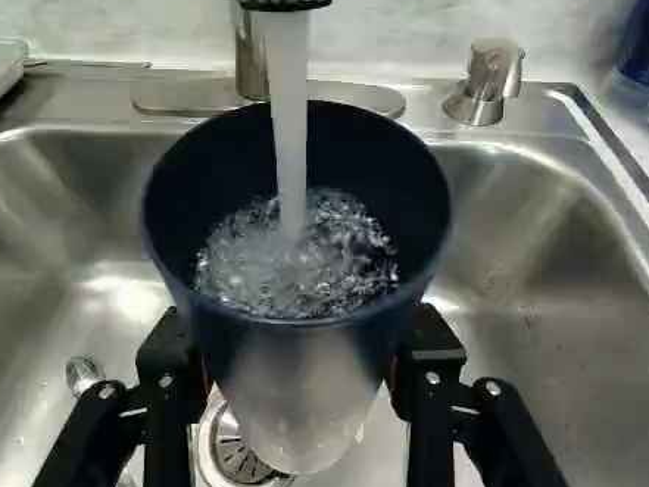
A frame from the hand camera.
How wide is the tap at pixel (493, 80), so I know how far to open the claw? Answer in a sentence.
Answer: The estimated width of the tap at pixel (493, 80) is 4.5 cm.
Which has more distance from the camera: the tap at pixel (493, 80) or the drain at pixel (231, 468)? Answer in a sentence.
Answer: Seen from the camera, of the drain at pixel (231, 468) and the tap at pixel (493, 80) the further one is the drain.
